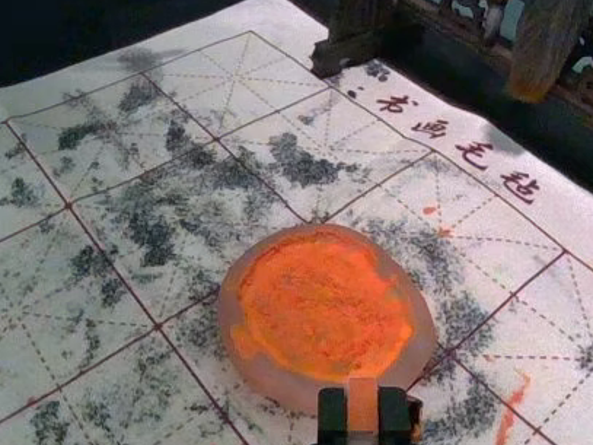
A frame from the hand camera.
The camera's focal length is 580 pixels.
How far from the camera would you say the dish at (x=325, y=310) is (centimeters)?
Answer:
26.7 centimeters
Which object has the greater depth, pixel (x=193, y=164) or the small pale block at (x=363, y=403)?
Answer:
pixel (x=193, y=164)
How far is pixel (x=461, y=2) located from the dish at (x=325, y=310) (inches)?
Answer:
8.3 inches
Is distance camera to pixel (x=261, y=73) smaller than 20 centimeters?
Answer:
no
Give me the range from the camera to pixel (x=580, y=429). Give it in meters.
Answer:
0.238 meters
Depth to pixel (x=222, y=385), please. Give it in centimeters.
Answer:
25.9 centimeters
